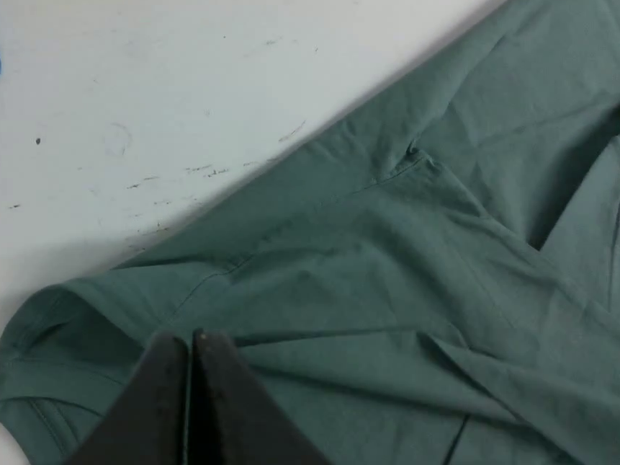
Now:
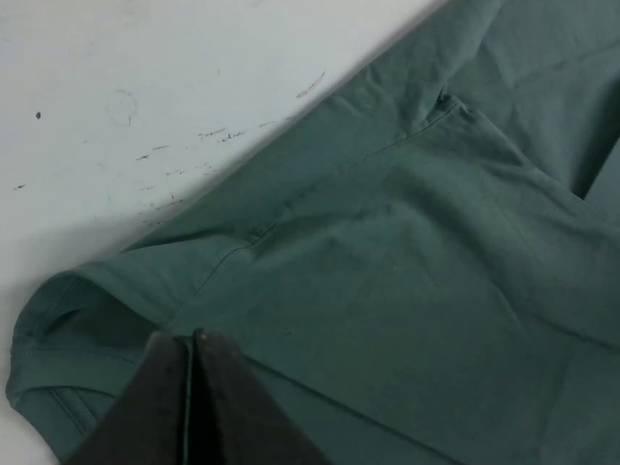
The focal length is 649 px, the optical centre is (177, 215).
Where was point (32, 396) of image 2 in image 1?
[12, 405]
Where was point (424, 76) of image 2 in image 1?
[395, 129]
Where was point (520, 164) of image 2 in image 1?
[478, 214]
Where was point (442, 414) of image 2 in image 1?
[399, 445]
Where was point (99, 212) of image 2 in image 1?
[88, 234]
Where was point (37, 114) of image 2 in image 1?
[37, 140]
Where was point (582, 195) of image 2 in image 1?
[537, 247]
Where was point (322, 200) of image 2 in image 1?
[297, 236]
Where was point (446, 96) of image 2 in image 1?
[415, 149]
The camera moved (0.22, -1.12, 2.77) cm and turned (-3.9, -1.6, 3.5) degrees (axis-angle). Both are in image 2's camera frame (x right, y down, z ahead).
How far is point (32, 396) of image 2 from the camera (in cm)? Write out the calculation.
In image 1: (12, 405)
Lens distortion: small
Without the rotation = (12, 405) rotated by (3.9, 1.6, -3.5) degrees = (44, 366)
Shift in y = 366 − 396 = -30 px
Pixels from centre = 366 − 215 = 151 px
Depth = (focal length × move down − pixels from centre × move ahead) / shift = (649 × (-1.12) − 151 × 2.77) / (-30) = (-726.88 − 418.27) / (-30) = -1145.15 / (-30) = 38.2 cm
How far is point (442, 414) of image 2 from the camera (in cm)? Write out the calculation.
In image 1: (399, 445)
Lens distortion: small
Without the rotation = (399, 445) rotated by (3.9, 1.6, -3.5) degrees = (427, 384)
Shift in y = 384 − 414 = -30 px
Pixels from centre = 384 − 215 = 169 px
Depth = (focal length × move down − pixels from centre × move ahead) / shift = (649 × (-1.12) − 169 × 2.77) / (-30) = (-726.88 − 468.13) / (-30) = -1195.01 / (-30) = 39.8 cm
